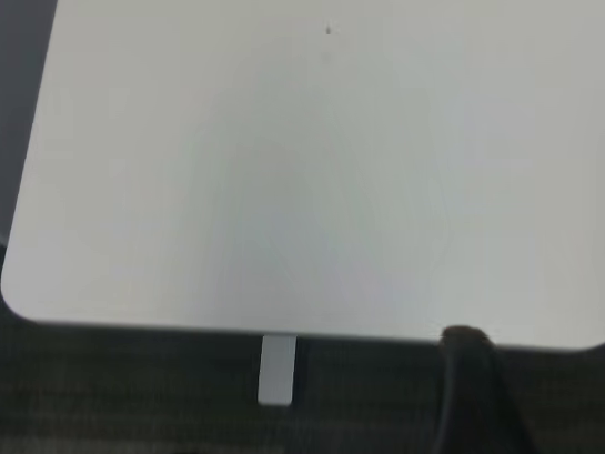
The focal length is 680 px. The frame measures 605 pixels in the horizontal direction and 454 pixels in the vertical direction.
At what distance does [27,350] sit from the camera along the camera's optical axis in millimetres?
1231

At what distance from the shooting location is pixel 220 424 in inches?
45.80

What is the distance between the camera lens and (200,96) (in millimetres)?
515

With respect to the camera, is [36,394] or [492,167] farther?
[36,394]

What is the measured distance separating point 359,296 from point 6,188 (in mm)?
603

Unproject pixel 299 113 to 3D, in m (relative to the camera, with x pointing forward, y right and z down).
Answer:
(0.504, -0.002, -0.084)

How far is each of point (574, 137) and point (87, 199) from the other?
0.35 m

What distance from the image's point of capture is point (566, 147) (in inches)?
18.88

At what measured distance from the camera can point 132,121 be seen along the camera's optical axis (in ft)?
1.68

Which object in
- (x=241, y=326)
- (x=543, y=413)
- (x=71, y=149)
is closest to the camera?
(x=241, y=326)

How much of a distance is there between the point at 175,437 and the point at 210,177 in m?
0.79

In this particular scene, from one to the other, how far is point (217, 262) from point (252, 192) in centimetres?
5.6

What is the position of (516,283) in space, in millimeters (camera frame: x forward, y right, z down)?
(455, 145, 38)

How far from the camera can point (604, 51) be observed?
0.50 m

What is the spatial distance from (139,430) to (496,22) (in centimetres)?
92.9

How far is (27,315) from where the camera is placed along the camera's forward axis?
477 mm

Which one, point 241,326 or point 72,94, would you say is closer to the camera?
point 241,326

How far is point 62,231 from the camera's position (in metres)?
0.49

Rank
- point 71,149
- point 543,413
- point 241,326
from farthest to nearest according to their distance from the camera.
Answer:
point 543,413, point 71,149, point 241,326

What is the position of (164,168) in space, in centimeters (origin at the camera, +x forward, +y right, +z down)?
(50.0, -10.0, -4.3)

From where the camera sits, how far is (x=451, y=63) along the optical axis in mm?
506

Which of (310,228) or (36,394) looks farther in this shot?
(36,394)

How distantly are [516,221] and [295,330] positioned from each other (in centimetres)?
17.0
